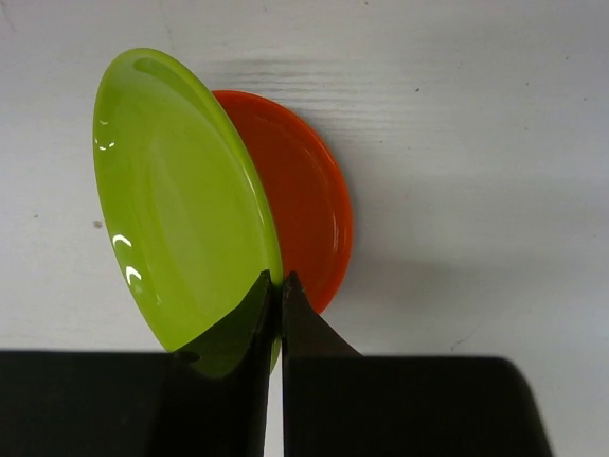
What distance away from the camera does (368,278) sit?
249 mm

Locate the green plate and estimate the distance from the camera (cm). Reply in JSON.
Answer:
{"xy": [176, 197], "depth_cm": 20.0}

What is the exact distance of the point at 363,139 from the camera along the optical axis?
0.236m

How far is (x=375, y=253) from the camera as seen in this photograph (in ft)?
0.804

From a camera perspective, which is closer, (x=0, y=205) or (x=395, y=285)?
(x=395, y=285)

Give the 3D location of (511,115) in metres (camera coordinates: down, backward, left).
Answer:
(-0.058, -0.215, -0.106)

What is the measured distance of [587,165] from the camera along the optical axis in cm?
21.0

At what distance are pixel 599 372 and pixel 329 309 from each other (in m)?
0.152

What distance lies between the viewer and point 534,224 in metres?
0.221

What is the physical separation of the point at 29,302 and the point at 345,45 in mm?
305

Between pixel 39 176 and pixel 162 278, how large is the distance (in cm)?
15.3

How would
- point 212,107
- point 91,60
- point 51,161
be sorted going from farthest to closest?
1. point 51,161
2. point 91,60
3. point 212,107

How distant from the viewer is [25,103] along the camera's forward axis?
290 mm

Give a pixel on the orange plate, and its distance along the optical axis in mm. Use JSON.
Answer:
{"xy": [308, 213], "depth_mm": 238}

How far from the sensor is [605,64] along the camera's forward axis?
201mm

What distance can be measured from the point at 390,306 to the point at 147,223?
14.7 centimetres

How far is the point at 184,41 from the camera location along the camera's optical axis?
0.252 metres

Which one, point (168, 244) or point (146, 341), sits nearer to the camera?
point (168, 244)

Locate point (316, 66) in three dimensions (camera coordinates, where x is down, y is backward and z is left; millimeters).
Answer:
(-91, -235, -6)
